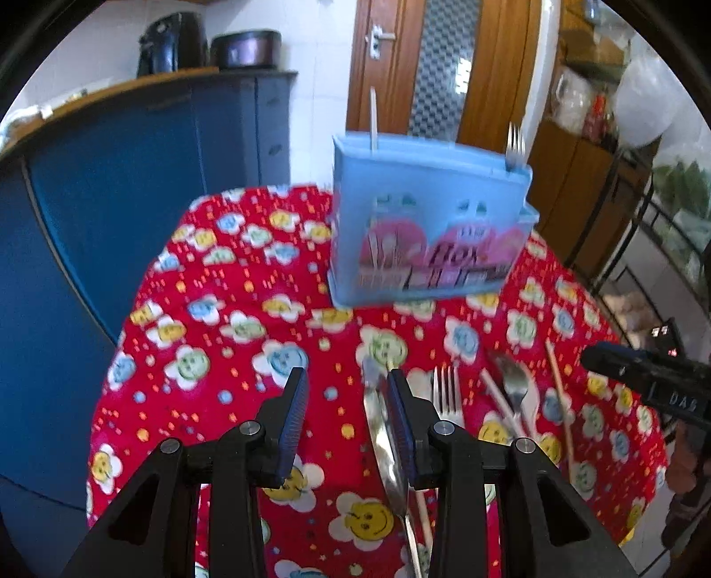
Query: How far do you reckon the point at x=498, y=367 is from the steel knife located at x=385, y=444? Roughly is fine.
Result: about 11 centimeters
Query: How far would I have to move to get from the point at x=229, y=162 to the fork located at x=514, y=142 in a straight line? Roughly is fine.
Result: about 83 centimeters
Query: Pick the farther one: the fork located at x=514, y=142 or the steel knife located at x=385, y=444.
Result: the fork
Query: Distance of the point at x=229, y=162 from the lens? Roughly is fine.
Result: about 74 centimeters
Query: What's the depth to the point at x=498, y=367? Roughly is fine.
Result: about 20 centimeters
